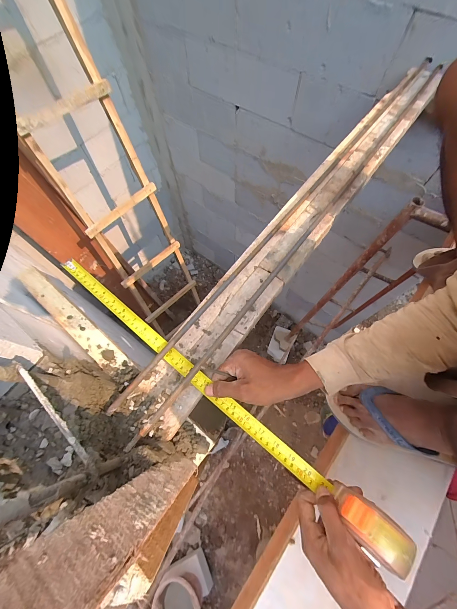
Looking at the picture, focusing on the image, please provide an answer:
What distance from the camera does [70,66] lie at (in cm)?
112.9

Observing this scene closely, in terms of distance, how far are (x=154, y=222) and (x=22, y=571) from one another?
83.48 inches

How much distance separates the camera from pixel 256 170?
132.5 centimetres

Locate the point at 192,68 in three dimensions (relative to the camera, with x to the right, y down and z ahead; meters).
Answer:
(-0.173, -1.142, 1.180)

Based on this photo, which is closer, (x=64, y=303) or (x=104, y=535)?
(x=104, y=535)

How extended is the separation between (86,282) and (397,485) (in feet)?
2.139

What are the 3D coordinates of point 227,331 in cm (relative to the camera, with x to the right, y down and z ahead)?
(-0.1, 4.1, 36.9)

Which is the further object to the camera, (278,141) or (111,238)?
(111,238)

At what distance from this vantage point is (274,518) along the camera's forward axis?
182.7 cm

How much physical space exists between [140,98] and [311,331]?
2.214 metres

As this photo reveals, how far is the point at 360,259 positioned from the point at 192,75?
121.1 centimetres

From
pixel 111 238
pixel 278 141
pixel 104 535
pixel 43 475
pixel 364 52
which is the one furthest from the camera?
pixel 111 238

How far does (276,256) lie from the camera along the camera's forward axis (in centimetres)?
44.7

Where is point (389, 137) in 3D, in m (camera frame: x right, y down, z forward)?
(0.366, -0.381, 0.557)

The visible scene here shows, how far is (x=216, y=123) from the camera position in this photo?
134.4 cm

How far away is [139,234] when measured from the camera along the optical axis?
2.049 metres

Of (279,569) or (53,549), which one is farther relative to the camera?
(279,569)

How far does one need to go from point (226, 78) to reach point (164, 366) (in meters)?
1.307

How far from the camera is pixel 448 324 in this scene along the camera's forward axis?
30.0 cm

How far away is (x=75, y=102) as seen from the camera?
93.9 centimetres

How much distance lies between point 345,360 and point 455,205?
298 mm

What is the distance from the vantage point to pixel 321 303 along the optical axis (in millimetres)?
1472

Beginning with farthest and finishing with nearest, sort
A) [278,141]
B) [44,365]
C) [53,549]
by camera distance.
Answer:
[278,141] → [44,365] → [53,549]
